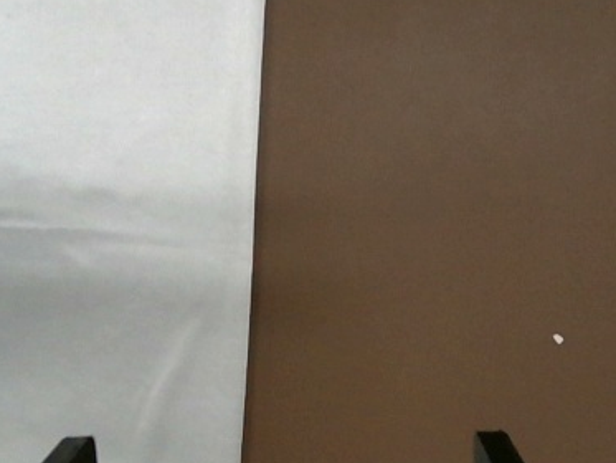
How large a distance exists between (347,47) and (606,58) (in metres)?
0.232

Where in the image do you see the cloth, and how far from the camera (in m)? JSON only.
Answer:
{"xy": [15, 225], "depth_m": 0.597}

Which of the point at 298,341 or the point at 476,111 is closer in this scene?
the point at 476,111

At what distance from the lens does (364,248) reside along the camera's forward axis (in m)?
0.588

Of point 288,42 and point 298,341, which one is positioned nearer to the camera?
point 288,42

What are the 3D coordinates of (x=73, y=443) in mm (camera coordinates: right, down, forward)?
(-53, 48, 149)

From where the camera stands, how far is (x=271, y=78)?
0.569m

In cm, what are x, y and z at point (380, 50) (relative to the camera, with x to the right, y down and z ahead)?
(6.5, -16.1, 56.1)

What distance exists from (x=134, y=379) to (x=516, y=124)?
0.426m

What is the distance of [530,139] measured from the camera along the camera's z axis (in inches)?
22.33

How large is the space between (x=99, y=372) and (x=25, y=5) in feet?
1.121

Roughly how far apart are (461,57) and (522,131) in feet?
0.284

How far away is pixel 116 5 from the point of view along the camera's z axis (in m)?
0.564

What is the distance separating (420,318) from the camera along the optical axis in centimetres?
59.6

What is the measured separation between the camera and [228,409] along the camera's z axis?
0.615m

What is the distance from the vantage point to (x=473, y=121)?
0.567 m

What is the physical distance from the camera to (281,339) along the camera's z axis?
0.604 meters

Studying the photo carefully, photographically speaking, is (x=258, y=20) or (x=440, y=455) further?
(x=440, y=455)
